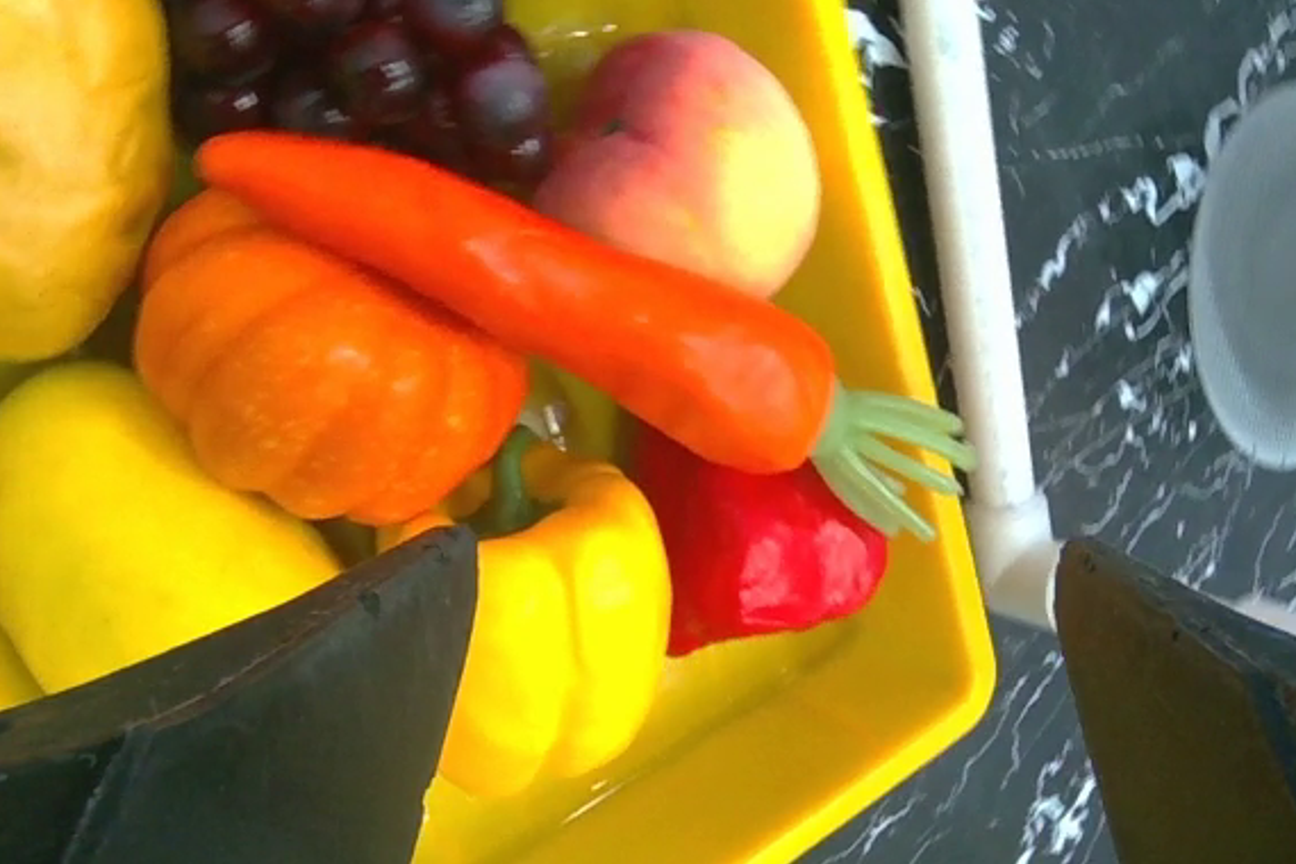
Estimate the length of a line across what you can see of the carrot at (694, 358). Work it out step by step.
Physical size ~ 18.4 cm
Endpoints: (241, 132), (957, 490)
Size in pixels = sqrt((957 - 241)**2 + (490 - 132)**2) = 801 px
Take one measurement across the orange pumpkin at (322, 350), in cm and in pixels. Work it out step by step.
Physical size ~ 4.8 cm
Endpoints: (248, 489), (365, 273)
Size in pixels = sqrt((365 - 248)**2 + (489 - 273)**2) = 246 px
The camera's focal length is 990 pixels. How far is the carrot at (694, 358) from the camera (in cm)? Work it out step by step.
Distance from the camera = focal length * physical size / size in pixels = 990 * 18.4 / 801 = 22.7 cm
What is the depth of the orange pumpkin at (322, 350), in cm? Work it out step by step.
Distance from the camera = focal length * physical size / size in pixels = 990 * 4.8 / 246 = 19.3 cm
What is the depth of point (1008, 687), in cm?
42.5
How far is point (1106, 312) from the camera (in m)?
0.435
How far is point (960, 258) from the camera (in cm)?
35.4
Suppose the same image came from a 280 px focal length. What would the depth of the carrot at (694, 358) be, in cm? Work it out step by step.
Distance from the camera = focal length * physical size / size in pixels = 280 * 18.4 / 801 = 6.4 cm
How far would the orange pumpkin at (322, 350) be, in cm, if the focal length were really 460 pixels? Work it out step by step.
Distance from the camera = focal length * physical size / size in pixels = 460 * 4.8 / 246 = 9.0 cm
